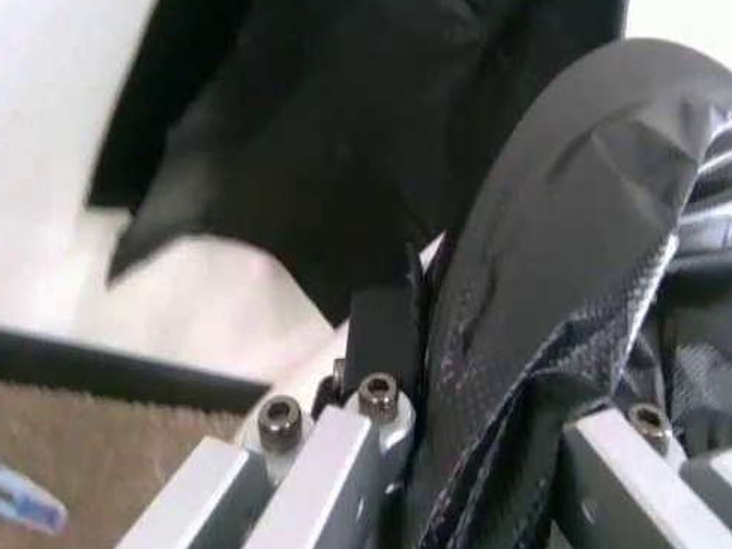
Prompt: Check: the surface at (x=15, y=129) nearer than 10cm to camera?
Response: No

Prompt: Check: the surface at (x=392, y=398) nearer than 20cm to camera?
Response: Yes

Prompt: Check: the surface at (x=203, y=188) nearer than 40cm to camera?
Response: Yes

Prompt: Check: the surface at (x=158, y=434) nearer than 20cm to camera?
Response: No

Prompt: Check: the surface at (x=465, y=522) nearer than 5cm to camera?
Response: No

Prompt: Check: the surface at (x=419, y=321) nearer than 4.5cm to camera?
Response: No

